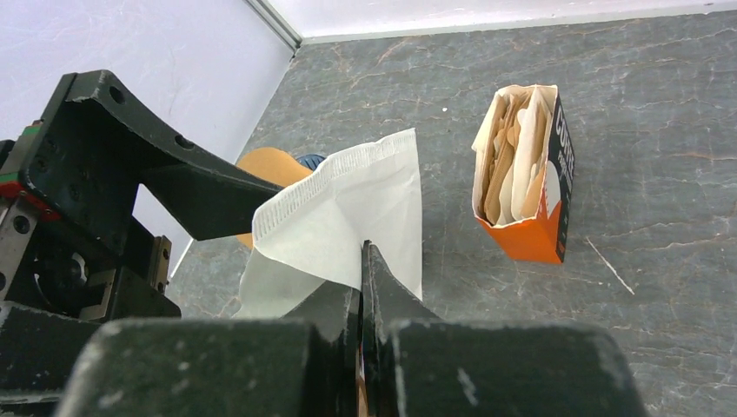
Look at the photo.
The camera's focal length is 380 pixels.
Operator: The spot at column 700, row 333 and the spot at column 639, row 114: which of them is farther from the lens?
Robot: the spot at column 639, row 114
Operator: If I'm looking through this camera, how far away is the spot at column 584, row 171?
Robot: approximately 41.9 centimeters
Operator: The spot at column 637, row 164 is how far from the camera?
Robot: approximately 39.2 centimeters
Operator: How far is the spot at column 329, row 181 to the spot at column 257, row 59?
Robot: approximately 87.2 centimeters
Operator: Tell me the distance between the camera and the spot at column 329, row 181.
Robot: approximately 14.0 centimeters
